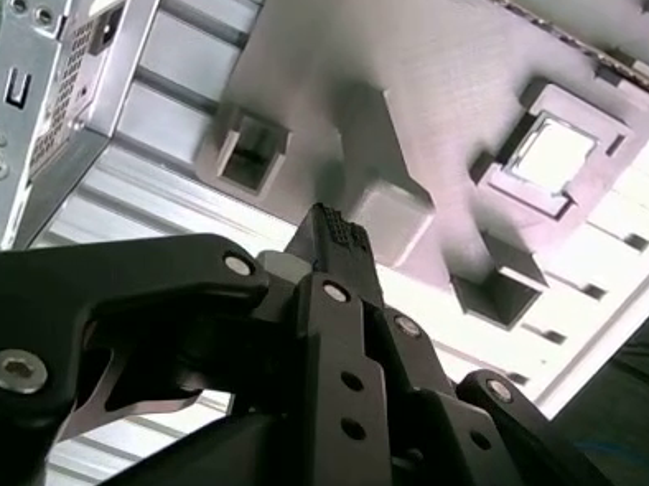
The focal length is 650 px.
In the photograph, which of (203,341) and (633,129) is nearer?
(203,341)

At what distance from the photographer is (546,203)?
0.38 meters

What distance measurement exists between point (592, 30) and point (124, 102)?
0.25m

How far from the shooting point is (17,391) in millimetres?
69

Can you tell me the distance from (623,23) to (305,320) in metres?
0.30

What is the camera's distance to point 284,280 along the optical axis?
0.14 m

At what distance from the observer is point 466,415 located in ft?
0.33

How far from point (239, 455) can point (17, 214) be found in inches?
6.37

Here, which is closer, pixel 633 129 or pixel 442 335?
pixel 633 129

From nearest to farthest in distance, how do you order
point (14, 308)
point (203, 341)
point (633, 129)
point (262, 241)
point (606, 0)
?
point (14, 308), point (203, 341), point (606, 0), point (633, 129), point (262, 241)

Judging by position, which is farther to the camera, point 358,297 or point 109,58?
point 109,58

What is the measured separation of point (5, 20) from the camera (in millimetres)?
175

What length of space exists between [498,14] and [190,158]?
7.12 inches

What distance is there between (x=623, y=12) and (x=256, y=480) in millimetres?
339

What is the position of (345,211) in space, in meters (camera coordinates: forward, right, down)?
(0.244, 0.007, -0.011)

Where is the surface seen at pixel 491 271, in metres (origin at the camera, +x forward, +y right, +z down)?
(0.412, 0.103, 0.018)

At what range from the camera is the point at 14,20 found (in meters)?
0.17

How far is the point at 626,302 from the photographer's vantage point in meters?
0.43

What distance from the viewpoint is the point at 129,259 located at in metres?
0.10

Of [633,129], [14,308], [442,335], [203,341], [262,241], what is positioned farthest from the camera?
[442,335]

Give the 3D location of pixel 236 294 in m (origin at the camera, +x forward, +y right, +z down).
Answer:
(0.114, -0.016, 0.009)

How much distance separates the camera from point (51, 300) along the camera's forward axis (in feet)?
0.28

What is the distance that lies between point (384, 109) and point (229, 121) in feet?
0.30
